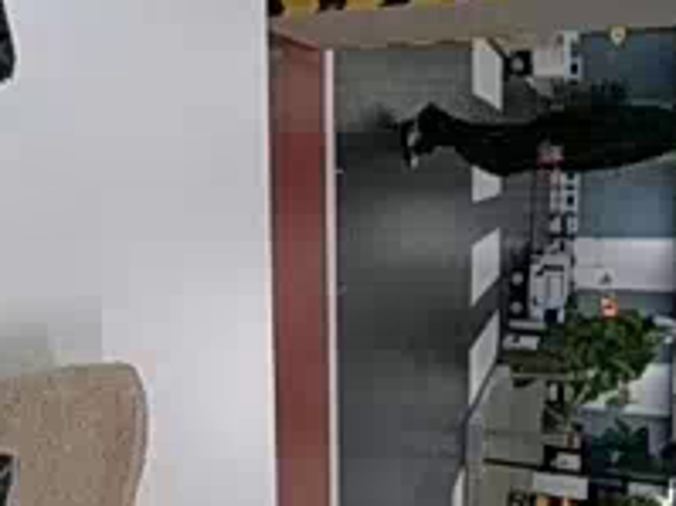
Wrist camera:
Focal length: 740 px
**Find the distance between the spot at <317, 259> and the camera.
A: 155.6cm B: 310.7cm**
B

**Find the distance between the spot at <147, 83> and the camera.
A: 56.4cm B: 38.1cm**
B

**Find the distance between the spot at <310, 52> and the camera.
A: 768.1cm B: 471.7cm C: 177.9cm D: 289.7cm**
D

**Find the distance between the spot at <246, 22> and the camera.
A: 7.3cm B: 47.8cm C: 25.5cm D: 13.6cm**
B

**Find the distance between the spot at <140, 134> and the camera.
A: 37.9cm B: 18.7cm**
A

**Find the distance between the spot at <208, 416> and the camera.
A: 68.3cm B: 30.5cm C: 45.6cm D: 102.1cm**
C

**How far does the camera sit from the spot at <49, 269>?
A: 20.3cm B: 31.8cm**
B

